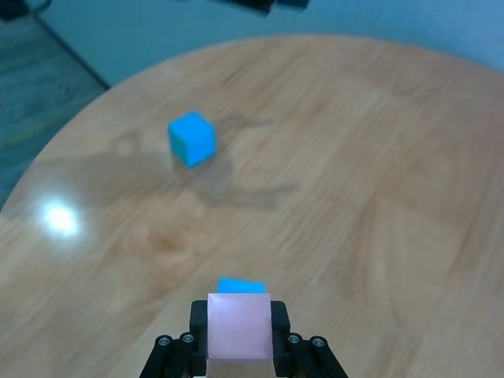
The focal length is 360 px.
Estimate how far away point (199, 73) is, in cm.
40.2
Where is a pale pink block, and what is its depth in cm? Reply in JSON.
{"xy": [239, 316], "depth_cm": 15.8}
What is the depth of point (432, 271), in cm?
26.3
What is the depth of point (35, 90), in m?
1.62
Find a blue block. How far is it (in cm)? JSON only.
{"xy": [191, 133], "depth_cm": 30.5}
